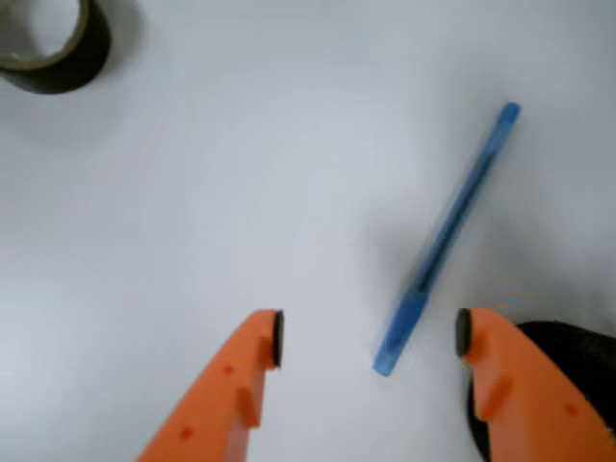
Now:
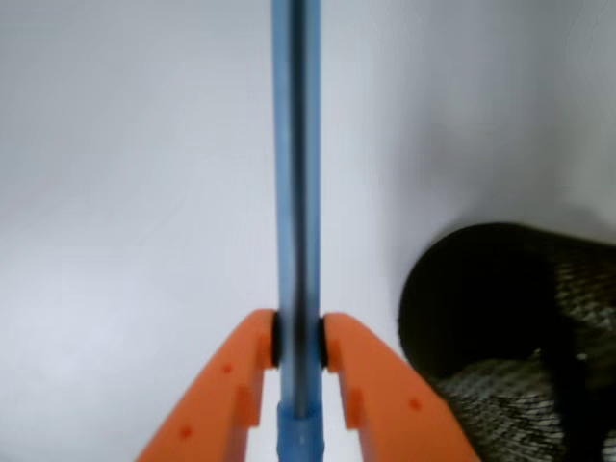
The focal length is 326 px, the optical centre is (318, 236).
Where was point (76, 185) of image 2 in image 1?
[187, 209]
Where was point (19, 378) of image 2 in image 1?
[48, 408]
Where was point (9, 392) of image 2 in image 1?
[30, 422]
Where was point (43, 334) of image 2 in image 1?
[96, 359]
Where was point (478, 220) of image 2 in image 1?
[541, 311]
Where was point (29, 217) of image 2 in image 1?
[127, 230]
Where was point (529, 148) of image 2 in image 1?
[587, 253]
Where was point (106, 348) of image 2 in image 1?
[161, 386]
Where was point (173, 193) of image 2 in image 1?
[277, 235]
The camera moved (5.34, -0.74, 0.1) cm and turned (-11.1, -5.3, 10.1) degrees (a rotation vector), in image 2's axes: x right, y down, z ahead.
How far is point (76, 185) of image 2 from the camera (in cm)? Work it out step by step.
In image 1: (187, 209)
Lens distortion: small
Corrected for the turn = (187, 209) rotated by (11.1, 5.3, -10.1) degrees = (209, 167)
Shift in x = 209 - 76 = 133 px
Pixels from centre = 209 - 318 = -109 px
Depth = (focal length × move right - pixels from centre × move ahead) / shift = (326 × 5.34 - (-109) × 0.1) / 133 = (1740.84 - (-10.9)) / 133 = 1751.74 / 133 = 13.2 cm
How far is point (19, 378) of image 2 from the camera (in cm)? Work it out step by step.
In image 1: (48, 408)
Lens distortion: small
Corrected for the turn = (48, 408) rotated by (11.1, 5.3, -10.1) degrees = (138, 361)
Shift in x = 138 - 19 = 119 px
Pixels from centre = 138 - 318 = -180 px
Depth = (focal length × move right - pixels from centre × move ahead) / shift = (326 × 5.34 - (-180) × 0.1) / 119 = (1740.84 - (-18)) / 119 = 1758.84 / 119 = 14.8 cm
